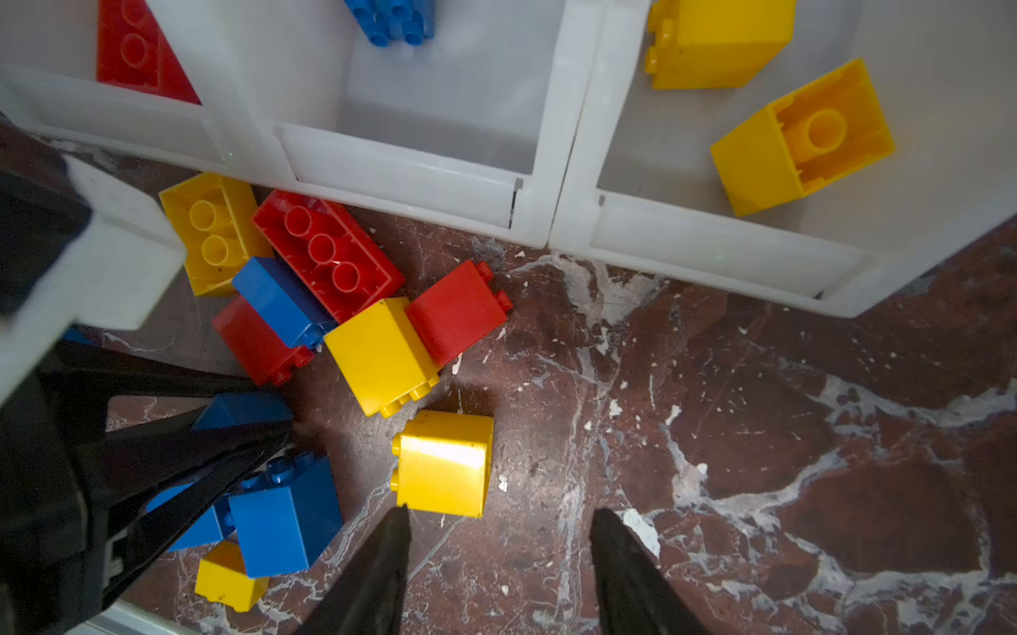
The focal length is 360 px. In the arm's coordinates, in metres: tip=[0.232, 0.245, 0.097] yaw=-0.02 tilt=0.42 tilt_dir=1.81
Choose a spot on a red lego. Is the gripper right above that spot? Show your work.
Red lego: pixel (457, 311)
Spot straight below the gripper: (512, 412)
Error right in the picture ≈ -0.024 m
Error up in the picture ≈ 0.049 m
Picture right, in the arm's axes = (cos(yaw), sin(yaw)) = (cos(-0.02), sin(-0.02)) = (1.000, -0.020)
Picture up, in the arm's axes = (-sin(yaw), cos(yaw)) = (0.020, 1.000)
Move = error right × picture right + error up × picture up = -0.024 × (1.000, -0.020) + 0.049 × (0.020, 1.000) = (-0.023, 0.049) m
Target = tip + move = (0.232, 0.245) + (-0.023, 0.049) = (0.209, 0.294) m
Length of the move = √((-0.023)² + 0.049²) = 0.054 m
Lined up (within 0.02 m)? 0.054 ≥ 0.02, so no
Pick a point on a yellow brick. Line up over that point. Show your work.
Yellow brick: pixel (443, 444)
Spot straight below the gripper: (512, 412)
Error right in the picture ≈ -0.027 m
Error up in the picture ≈ -0.004 m
Picture right, in the arm's axes = (cos(yaw), sin(yaw)) = (cos(-0.02), sin(-0.02)) = (1.000, -0.020)
Picture up, in the arm's axes = (-sin(yaw), cos(yaw)) = (0.020, 1.000)
Move = error right × picture right + error up × picture up = -0.027 × (1.000, -0.020) + (-0.004) × (0.020, 1.000) = (-0.027, -0.003) m
Target = tip + move = (0.232, 0.245) + (-0.027, -0.003) = (0.205, 0.242) m
Length of the move = √((-0.027)² + (-0.003)²) = 0.027 m
Lined up to begin with (within 0.02 m)? 0.027 ≥ 0.02, so no
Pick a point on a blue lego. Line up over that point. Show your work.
Blue lego: pixel (266, 281)
Spot straight below the gripper: (512, 412)
Error right in the picture ≈ -0.104 m
Error up in the picture ≈ 0.062 m
Picture right, in the arm's axes = (cos(yaw), sin(yaw)) = (cos(-0.02), sin(-0.02)) = (1.000, -0.020)
Picture up, in the arm's axes = (-sin(yaw), cos(yaw)) = (0.020, 1.000)
Move = error right × picture right + error up × picture up = -0.104 × (1.000, -0.020) + 0.062 × (0.020, 1.000) = (-0.103, 0.064) m
Target = tip + move = (0.232, 0.245) + (-0.103, 0.064) = (0.129, 0.309) m
Length of the move = √((-0.103)² + 0.064²) = 0.121 m
Lined up to begin with (within 0.02 m)? 0.121 ≥ 0.02, so no
